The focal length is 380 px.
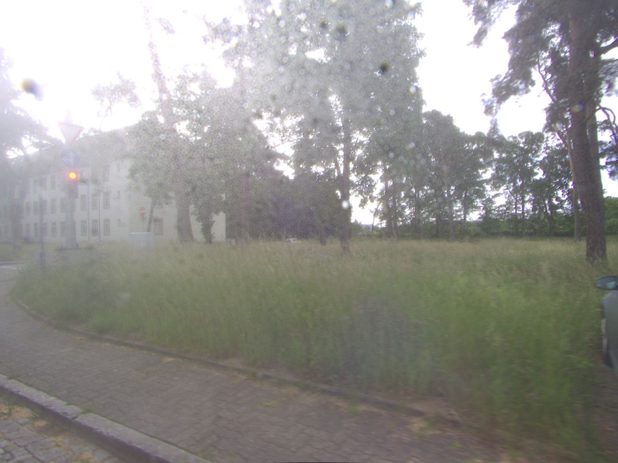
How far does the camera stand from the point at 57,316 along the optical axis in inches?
262

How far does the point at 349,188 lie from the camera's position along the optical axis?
20.5 meters

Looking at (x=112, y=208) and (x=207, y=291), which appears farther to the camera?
(x=112, y=208)

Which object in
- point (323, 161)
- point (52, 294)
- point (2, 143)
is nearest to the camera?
point (52, 294)

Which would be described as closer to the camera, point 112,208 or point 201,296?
point 201,296

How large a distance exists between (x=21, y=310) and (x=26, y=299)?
0.54m

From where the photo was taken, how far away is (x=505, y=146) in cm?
762

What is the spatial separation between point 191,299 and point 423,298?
3033mm

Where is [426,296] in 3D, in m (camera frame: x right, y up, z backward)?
(1.29, -0.68, -4.10)

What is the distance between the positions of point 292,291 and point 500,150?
17.4 ft

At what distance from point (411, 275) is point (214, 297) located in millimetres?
2616

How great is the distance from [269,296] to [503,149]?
5.67 meters

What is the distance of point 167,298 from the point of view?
19.2ft

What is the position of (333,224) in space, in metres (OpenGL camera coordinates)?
(1.51, 0.40, -23.01)

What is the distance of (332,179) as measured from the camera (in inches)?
797

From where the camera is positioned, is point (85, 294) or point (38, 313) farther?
point (38, 313)

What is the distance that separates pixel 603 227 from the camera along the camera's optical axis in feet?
33.2

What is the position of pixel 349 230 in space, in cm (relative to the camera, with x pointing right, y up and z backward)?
(219, 7, -2041)

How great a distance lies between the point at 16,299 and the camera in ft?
29.3

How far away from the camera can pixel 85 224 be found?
55712 mm

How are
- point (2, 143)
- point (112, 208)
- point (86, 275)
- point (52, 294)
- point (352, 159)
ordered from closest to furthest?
point (86, 275), point (52, 294), point (352, 159), point (2, 143), point (112, 208)

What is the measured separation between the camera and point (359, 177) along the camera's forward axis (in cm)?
2226

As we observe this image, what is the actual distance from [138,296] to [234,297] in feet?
6.47
